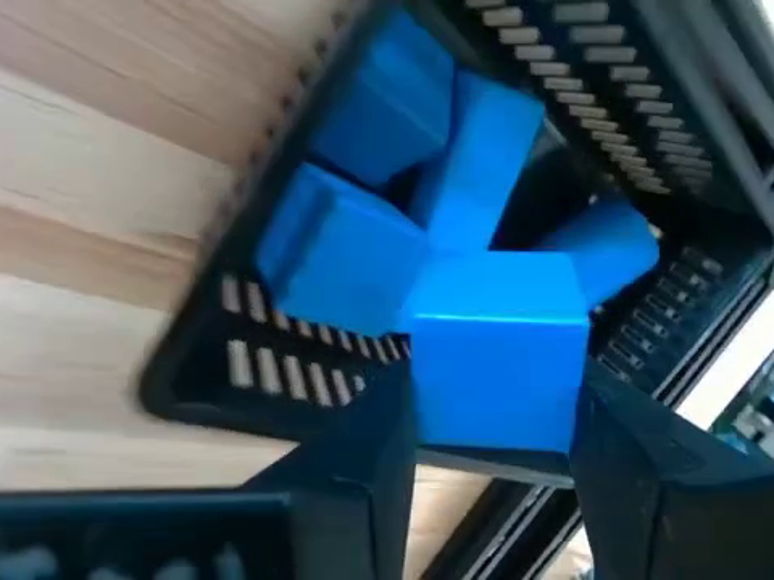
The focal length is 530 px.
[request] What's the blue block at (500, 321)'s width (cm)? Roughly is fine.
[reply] Looks like 3 centimetres.
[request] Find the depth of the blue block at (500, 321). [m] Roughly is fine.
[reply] Looks like 0.09 metres.
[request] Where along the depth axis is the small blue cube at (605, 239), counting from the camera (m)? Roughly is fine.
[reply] Looks like 0.16 metres.
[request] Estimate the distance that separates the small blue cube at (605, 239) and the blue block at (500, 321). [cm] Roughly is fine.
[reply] 9 centimetres
